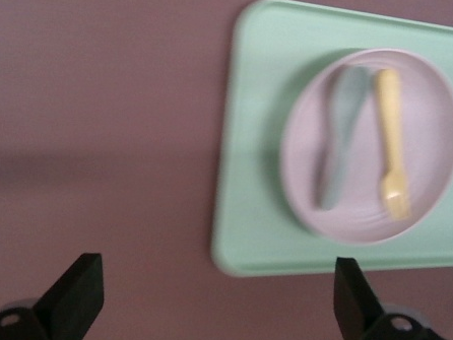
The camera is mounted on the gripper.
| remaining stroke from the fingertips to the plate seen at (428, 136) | 25.1 cm. |
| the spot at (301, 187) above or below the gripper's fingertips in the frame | Above. |
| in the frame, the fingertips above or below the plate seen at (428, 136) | Below. |
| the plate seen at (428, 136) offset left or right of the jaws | 20.3 cm to the right. |
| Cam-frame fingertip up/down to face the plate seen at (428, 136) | Up. |
